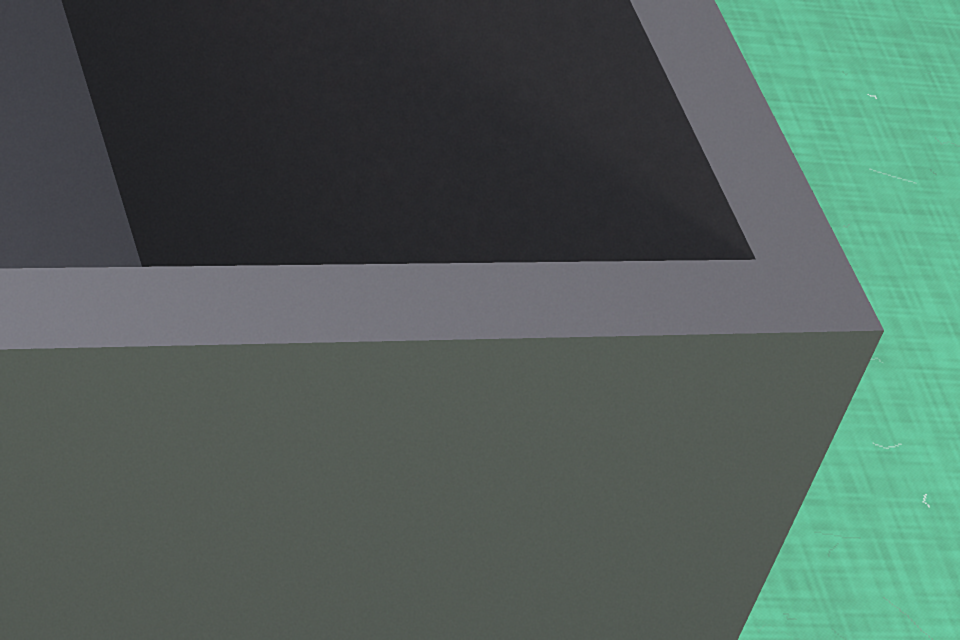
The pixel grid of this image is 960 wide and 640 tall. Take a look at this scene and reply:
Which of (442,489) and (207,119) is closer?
(442,489)

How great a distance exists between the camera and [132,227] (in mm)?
574

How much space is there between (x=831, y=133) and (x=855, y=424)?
8.6cm

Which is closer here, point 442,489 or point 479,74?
point 442,489

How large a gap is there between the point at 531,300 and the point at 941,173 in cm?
33.8

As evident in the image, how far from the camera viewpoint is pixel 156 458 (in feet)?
1.065

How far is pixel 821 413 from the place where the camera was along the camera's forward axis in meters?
0.350

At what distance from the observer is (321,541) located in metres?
0.342

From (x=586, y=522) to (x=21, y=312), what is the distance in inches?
2.91

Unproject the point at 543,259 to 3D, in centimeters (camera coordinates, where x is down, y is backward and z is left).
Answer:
(-0.8, -40.1, -0.8)

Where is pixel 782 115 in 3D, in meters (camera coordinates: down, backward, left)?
(-0.042, -0.657, -0.062)

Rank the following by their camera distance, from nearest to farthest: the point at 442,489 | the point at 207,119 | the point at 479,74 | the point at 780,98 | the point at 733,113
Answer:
1. the point at 442,489
2. the point at 733,113
3. the point at 479,74
4. the point at 207,119
5. the point at 780,98

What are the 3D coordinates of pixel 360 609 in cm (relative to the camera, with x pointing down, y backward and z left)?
(3.2, -35.2, 1.3)

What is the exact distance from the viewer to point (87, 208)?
57.7cm

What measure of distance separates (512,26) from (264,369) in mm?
102

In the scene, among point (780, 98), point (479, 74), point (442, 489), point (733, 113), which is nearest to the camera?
point (442, 489)

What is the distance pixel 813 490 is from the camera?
0.577 meters

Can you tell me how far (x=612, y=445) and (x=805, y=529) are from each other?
0.755 feet

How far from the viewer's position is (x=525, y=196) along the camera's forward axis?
1.331 feet

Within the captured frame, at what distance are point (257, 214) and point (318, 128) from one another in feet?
0.107

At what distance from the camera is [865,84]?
0.672 m

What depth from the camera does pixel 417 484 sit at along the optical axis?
0.339 m
